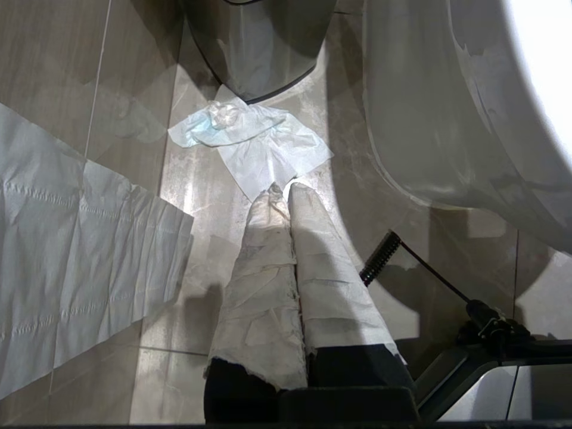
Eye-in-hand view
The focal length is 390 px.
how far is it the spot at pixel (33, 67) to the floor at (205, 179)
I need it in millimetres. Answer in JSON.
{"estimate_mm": 415}
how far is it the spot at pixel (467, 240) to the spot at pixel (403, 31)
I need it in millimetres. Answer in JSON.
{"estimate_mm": 383}
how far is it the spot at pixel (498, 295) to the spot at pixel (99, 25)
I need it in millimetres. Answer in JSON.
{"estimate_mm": 752}
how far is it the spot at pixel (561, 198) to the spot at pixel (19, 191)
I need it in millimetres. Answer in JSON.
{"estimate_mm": 332}
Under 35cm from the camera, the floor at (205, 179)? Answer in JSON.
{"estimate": false}
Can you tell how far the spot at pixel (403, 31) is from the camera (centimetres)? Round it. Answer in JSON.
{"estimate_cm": 56}
